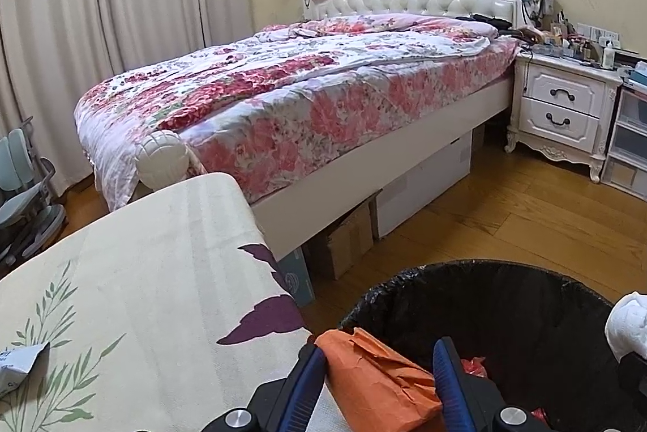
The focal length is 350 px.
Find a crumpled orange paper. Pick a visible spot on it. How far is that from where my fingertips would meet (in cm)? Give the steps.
Where the fingertips would meet: pixel (374, 356), depth ≈ 13.1 cm
Crumpled orange paper: pixel (382, 392), depth ≈ 10.5 cm
Forward = object depth − fingertip depth = 10.5 − 13.1 = -2.6 cm
Right of the fingertips ≈ 0.2 cm
Down from the fingertips ≈ 0.5 cm
Distance = √(forward² + right² + down²) = √((-2.6)² + 0.2² + 0.5²) = 2.7 cm
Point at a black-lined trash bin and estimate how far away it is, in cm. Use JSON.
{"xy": [521, 293], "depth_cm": 29.1}
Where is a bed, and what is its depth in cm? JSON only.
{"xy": [317, 100], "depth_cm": 68.0}
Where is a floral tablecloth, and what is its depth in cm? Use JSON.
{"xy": [146, 282], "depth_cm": 20.3}
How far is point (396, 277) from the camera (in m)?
0.284
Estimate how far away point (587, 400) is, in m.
0.244
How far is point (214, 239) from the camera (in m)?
0.235
